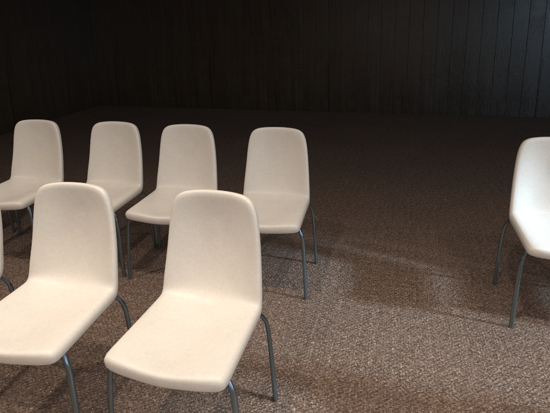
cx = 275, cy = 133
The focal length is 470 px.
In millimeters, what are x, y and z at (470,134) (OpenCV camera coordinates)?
(2625, 13, 6312)

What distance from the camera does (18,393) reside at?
2067 millimetres

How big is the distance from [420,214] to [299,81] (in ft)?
15.1

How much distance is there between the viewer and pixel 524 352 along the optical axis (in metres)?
2.24

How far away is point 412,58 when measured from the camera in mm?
7533

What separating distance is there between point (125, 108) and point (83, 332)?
7.41m

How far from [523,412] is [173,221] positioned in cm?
162

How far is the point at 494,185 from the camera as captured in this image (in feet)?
14.5

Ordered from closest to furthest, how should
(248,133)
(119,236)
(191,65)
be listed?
(119,236)
(248,133)
(191,65)

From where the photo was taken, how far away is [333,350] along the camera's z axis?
2.29 metres

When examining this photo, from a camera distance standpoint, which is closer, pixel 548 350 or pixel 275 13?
pixel 548 350

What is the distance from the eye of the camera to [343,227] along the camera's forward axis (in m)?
3.62

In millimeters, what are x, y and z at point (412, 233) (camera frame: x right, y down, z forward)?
(1018, 740, 3491)

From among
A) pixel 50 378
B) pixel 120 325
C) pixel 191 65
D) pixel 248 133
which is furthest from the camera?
pixel 191 65

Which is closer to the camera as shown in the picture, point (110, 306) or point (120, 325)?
point (120, 325)

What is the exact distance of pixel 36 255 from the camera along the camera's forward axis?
2087 mm

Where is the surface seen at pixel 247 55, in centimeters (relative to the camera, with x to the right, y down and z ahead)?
(-47, -136, 821)

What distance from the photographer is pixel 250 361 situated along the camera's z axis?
7.30ft

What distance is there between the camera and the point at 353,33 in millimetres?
7670

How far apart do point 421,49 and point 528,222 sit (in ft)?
17.5

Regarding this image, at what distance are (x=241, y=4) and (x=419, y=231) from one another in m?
5.62

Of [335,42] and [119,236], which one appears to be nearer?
[119,236]

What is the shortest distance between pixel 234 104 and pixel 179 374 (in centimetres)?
710
